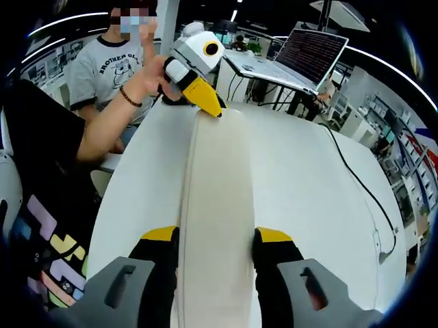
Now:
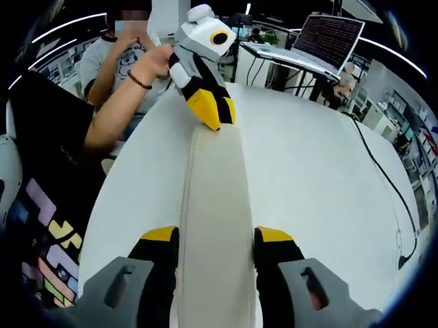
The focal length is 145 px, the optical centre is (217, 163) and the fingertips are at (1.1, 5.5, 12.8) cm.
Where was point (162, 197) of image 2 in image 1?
[160, 205]
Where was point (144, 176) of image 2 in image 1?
[142, 187]
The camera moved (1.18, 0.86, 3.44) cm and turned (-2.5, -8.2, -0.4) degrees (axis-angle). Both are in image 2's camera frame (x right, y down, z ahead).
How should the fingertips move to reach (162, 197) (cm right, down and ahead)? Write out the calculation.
Match in image 1: (160, 205)
Lens distortion: small
With the camera's turn undone = (160, 205) rotated by (2.5, 8.2, 0.4) degrees = (183, 196)
Parallax in x = 183 − 162 = 21 px
Pixels from centre = 183 − 217 = -34 px
Depth = (focal length × move right − pixels from centre × move ahead) / parallax = (145 × 1.18 − (-34) × 3.44) / 21 = (171.1 − (-116.96)) / 21 = 288.06 / 21 = 13.7 cm
Right of the camera ≈ -5.6 cm
Down from the camera ≈ 3.4 cm
From the fingertips = (right, down, depth) − fingertips = (-5.6, 3.4, 13.7) − (1.1, 5.5, 12.8) = (-6.7, -2.1, 0.9) cm
Would the fingertips close on that exact spot? no
